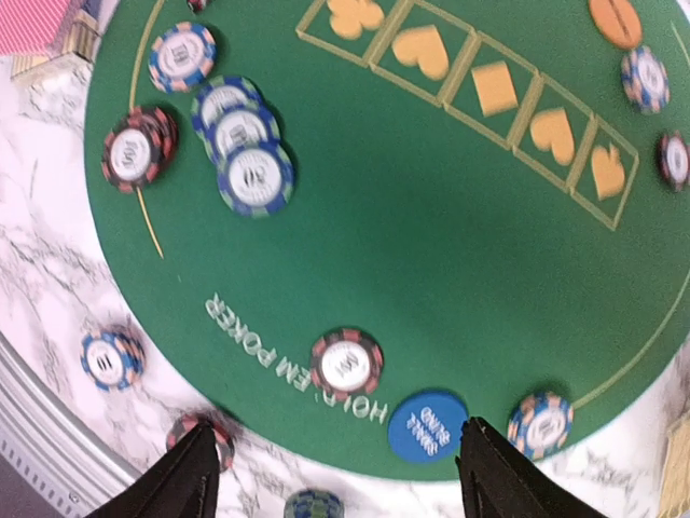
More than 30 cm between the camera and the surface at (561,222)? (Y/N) N
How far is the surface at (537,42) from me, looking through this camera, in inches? 7.0 in
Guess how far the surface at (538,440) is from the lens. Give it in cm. 18.4 cm
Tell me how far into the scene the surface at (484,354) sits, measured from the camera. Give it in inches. 7.7 in
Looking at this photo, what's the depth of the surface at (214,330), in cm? 19.7 cm
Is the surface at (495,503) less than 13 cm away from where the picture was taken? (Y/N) Y
